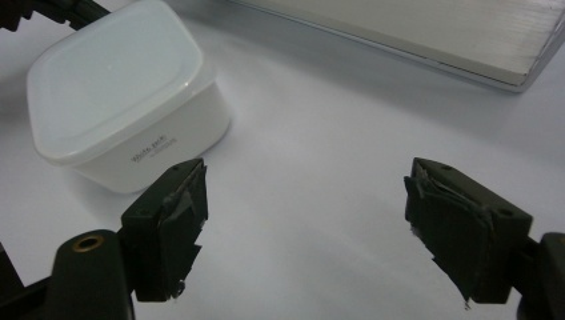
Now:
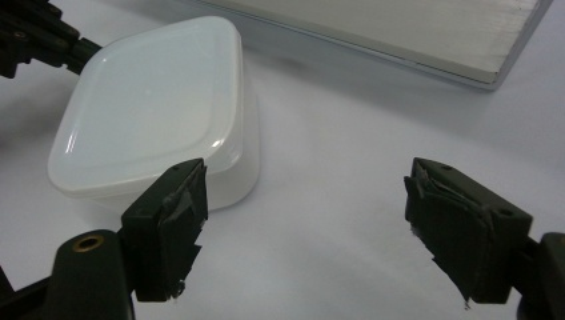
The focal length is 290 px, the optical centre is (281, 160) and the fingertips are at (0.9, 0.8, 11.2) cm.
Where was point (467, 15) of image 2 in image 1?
[493, 13]
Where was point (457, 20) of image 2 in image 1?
[483, 19]
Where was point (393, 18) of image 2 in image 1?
[415, 15]
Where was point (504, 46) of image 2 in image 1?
[534, 46]
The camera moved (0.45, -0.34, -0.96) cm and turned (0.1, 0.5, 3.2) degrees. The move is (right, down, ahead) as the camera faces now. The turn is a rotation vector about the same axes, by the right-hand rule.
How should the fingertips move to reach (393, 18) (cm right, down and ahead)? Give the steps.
Match in image 1: (415, 15)
Lens distortion: small
Without the rotation = (415, 15) rotated by (-0.1, -0.5, -3.2) degrees = (404, 9)
Disparity in x = 404 - 393 = 11 px
Pixels from centre = 404 - 281 = 123 px
Depth = (focal length * move right - pixels from centre * move ahead) / disparity = (290 * 0.45 - 123 * (-0.96)) / 11 = (130.5 - (-118.08)) / 11 = 248.58 / 11 = 22.6 cm
Right of the camera: about 8.8 cm
Down from the camera: about -11.2 cm
Offset = (right, down, depth) - fingertips = (8.8, -11.2, 22.6) - (0.9, 0.8, 11.2) = (7.9, -12.0, 11.4) cm
Between the fingers? no
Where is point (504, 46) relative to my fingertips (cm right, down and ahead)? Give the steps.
Match in image 1: (534, 46)
Lens distortion: small
Without the rotation = (534, 46) rotated by (-0.1, -0.5, -3.2) degrees = (523, 34)
Disparity in x = 523 - 504 = 19 px
Pixels from centre = 523 - 281 = 242 px
Depth = (focal length * move right - pixels from centre * move ahead) / disparity = (290 * 0.45 - 242 * (-0.96)) / 19 = (130.5 - (-232.32)) / 19 = 362.82 / 19 = 19.1 cm
Right of the camera: about 14.9 cm
Down from the camera: about -7.6 cm
Offset = (right, down, depth) - fingertips = (14.9, -7.6, 19.1) - (0.9, 0.8, 11.2) = (14.0, -8.4, 7.9) cm
Between the fingers? no
